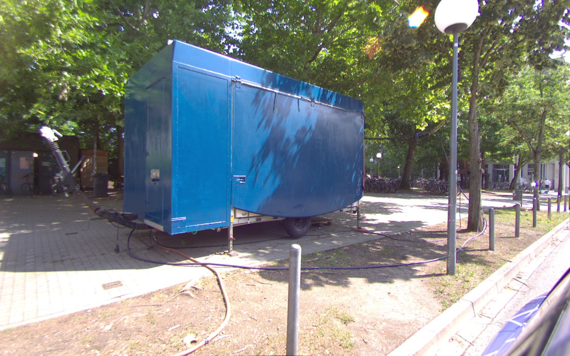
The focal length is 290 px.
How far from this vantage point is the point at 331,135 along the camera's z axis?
6.19 meters

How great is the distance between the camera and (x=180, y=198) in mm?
4067

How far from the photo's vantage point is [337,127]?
20.8ft

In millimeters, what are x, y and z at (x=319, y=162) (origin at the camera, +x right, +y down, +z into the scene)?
(767, -243, 5954)

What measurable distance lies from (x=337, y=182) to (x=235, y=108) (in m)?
2.87

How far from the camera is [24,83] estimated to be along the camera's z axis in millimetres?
6111

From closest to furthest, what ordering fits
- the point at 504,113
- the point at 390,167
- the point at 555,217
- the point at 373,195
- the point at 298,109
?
the point at 298,109 → the point at 555,217 → the point at 504,113 → the point at 373,195 → the point at 390,167

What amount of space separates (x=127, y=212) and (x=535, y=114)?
1497 centimetres

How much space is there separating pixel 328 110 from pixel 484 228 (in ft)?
15.8

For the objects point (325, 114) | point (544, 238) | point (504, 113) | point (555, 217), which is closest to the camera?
point (325, 114)

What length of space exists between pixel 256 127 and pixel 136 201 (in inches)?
98.8

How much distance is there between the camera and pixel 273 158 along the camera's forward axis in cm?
516

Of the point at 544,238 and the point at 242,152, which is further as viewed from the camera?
the point at 544,238

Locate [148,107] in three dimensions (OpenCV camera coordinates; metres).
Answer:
(-2.15, -1.05, 4.78)

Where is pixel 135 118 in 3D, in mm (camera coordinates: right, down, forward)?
(-2600, -954, 5244)

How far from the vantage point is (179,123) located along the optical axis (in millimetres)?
4048

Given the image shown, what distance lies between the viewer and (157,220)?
4.49m

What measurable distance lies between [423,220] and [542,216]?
5749 mm

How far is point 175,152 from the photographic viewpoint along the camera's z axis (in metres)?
4.00

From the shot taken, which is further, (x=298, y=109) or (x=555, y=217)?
(x=555, y=217)

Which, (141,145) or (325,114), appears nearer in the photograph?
(141,145)

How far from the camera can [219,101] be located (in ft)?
14.6

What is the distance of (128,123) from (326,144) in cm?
390
